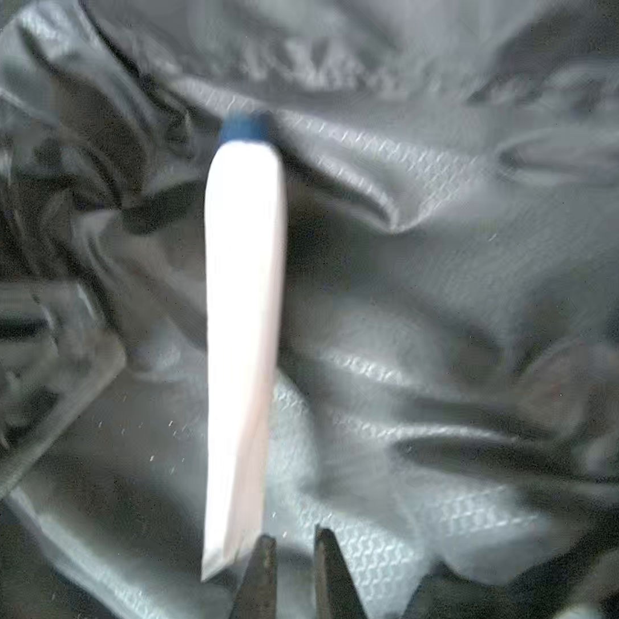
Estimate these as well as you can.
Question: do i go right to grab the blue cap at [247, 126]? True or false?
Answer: false

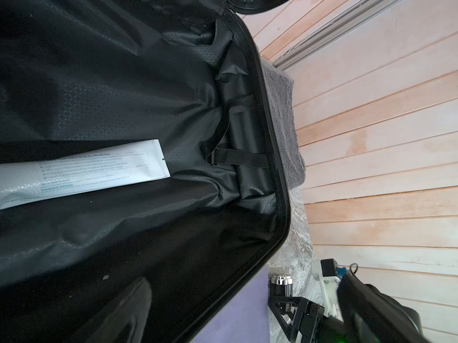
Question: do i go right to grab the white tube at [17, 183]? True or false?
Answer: false

